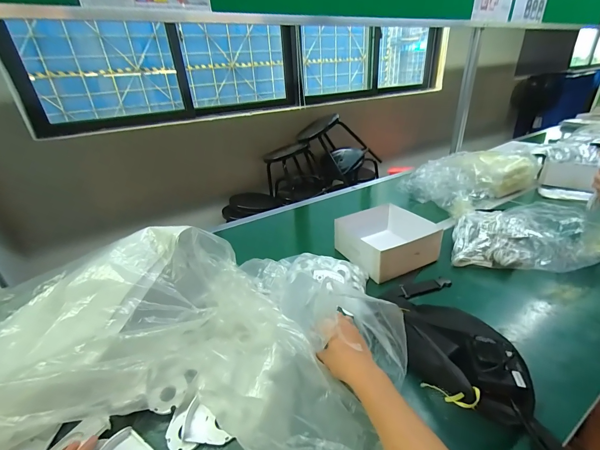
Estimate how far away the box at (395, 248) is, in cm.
77.2
